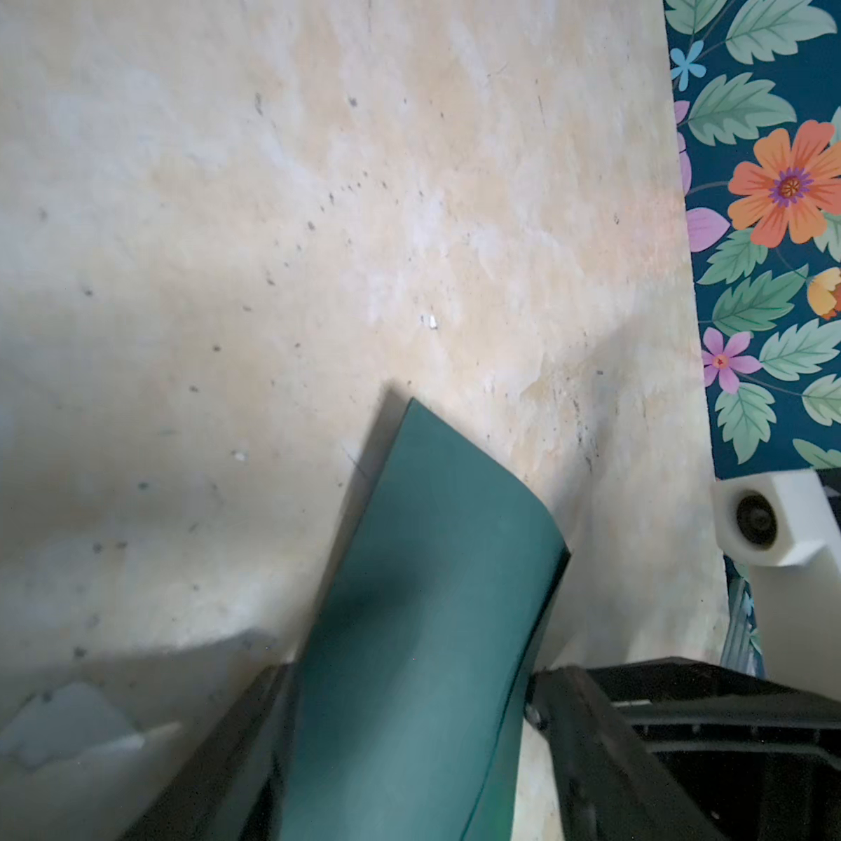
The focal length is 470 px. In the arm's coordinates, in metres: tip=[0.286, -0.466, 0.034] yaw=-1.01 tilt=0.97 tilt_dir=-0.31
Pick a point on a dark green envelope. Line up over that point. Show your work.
Dark green envelope: pixel (430, 626)
Going straight down, the gripper lands at: (377, 666)
Offset right in the image ~ 0.016 m
Offset up in the image ~ 0.005 m
Image right, in the arm's axes = (cos(yaw), sin(yaw)) = (cos(-1.01), sin(-1.01)) = (0.532, -0.847)
Image up, in the arm's axes = (-sin(yaw), cos(yaw)) = (0.847, 0.532)
Move = offset right * image right + offset up * image up = 0.016 * (0.532, -0.847) + 0.005 * (0.847, 0.532) = (0.013, -0.011) m
Goal = tip + move = (0.286, -0.466) + (0.013, -0.011) = (0.299, -0.477) m
Distance to move = sqrt(0.013**2 + (-0.011)**2) = 0.017 m
Lined up already (within 0.02 m)? 0.017 < 0.02, so yes
